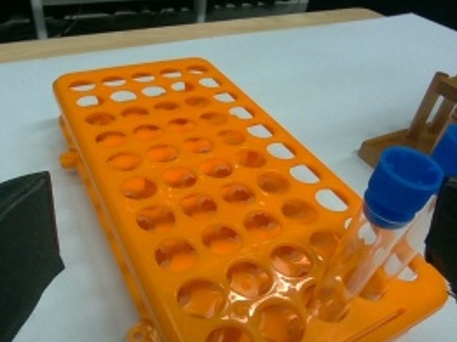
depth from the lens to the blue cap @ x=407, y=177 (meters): 0.101
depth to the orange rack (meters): 0.186
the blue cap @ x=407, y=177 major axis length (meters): 0.023
